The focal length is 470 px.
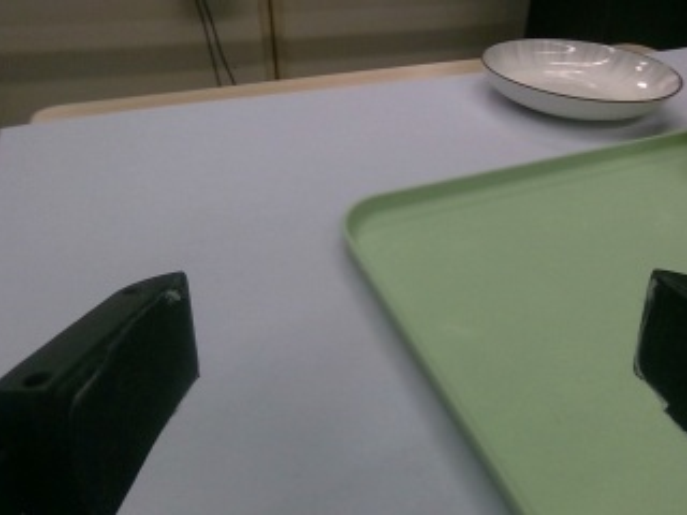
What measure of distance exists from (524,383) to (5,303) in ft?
0.81

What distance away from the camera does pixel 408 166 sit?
1.125ft

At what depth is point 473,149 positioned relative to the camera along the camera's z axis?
36.4cm

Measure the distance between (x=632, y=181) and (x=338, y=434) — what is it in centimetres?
27.9

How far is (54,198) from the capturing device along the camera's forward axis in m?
0.31

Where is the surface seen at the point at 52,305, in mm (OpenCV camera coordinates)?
(-142, 24, 234)

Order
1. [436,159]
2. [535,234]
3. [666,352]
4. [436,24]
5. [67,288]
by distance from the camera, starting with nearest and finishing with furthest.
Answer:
[666,352], [67,288], [535,234], [436,159], [436,24]

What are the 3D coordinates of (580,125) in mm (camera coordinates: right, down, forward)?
(210, -117, 399)

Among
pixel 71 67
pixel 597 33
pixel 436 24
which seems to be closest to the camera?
pixel 597 33

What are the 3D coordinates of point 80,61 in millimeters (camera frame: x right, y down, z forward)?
(-727, -546, 1328)

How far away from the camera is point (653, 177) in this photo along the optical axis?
0.32 meters

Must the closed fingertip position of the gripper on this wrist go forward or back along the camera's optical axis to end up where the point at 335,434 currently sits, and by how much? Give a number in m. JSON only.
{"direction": "forward", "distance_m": 0.067}

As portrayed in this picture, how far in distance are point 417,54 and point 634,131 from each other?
1448 millimetres

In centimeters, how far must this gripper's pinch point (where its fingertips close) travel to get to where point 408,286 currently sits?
12.7

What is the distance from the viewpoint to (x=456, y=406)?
0.17m

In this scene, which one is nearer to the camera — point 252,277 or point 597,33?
point 252,277

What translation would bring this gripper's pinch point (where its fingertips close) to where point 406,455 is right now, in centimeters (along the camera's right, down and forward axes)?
(0.8, 6.7, 6.0)

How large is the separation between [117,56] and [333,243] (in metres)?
1.37

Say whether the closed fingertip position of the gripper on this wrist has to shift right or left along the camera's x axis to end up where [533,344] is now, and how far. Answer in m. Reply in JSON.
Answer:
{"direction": "right", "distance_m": 0.071}

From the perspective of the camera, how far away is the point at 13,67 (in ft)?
4.22

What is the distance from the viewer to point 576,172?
32.7cm

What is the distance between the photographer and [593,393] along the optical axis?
189 mm

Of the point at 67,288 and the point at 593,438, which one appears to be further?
the point at 67,288

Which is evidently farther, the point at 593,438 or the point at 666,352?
the point at 593,438

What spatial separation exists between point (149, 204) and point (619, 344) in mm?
278

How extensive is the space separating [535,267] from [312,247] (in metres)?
0.12

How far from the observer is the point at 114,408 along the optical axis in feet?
0.22
